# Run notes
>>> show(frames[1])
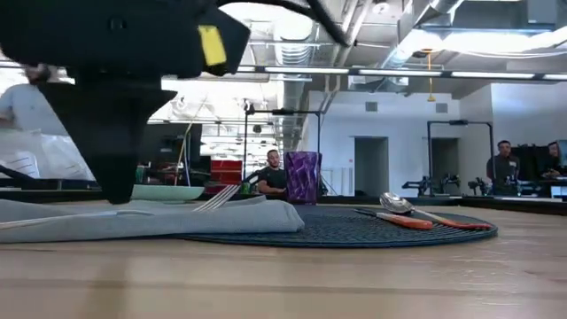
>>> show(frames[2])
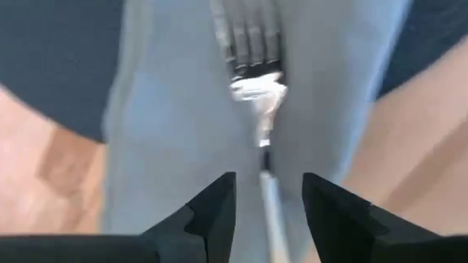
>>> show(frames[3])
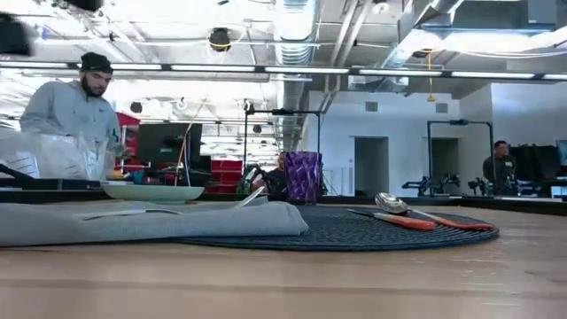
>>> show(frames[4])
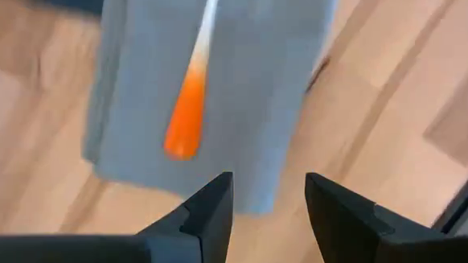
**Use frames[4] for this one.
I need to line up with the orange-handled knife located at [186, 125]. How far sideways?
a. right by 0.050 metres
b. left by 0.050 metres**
b.

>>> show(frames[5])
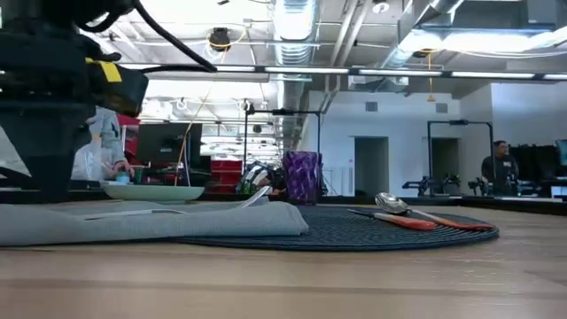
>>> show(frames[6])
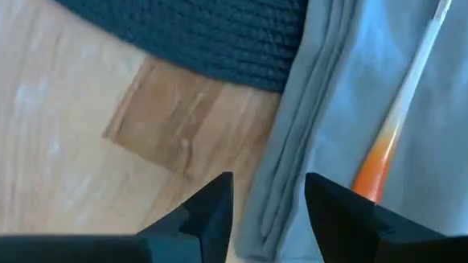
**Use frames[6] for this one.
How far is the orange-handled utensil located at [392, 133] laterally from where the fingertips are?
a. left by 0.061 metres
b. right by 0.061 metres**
b.

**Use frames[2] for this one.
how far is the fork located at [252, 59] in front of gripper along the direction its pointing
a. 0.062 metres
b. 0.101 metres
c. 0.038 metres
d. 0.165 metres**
c.

